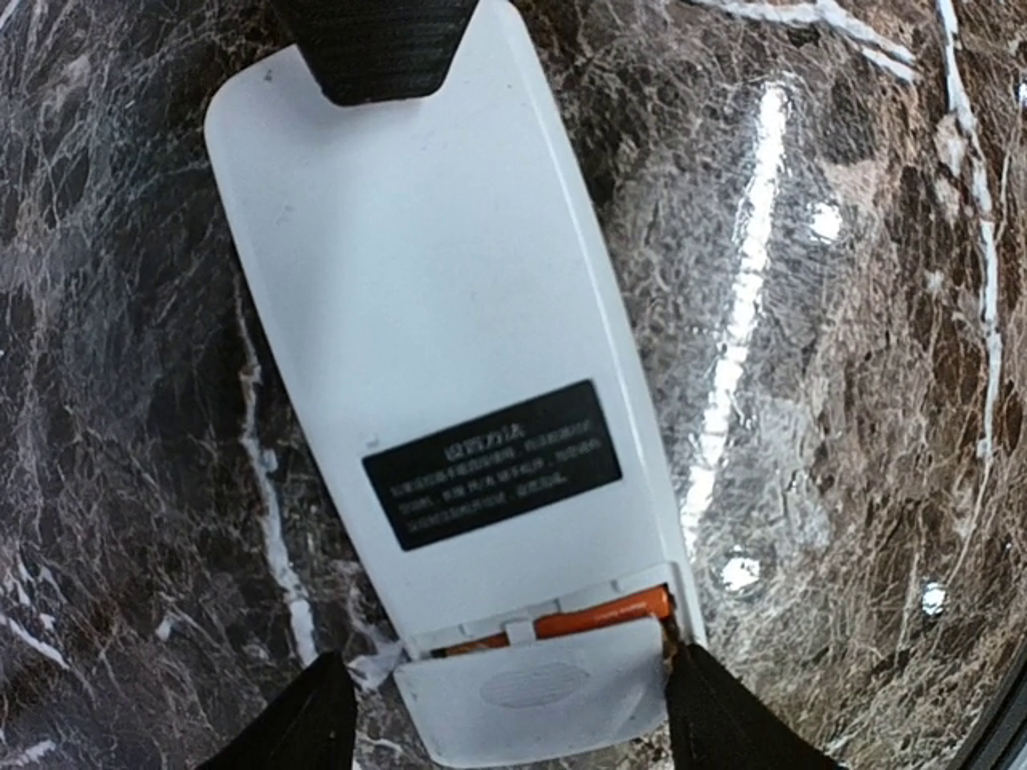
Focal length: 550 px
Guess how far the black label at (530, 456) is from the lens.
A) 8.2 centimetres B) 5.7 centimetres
A
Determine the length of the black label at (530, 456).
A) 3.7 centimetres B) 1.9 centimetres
A
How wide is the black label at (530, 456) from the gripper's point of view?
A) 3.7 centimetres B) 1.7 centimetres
B
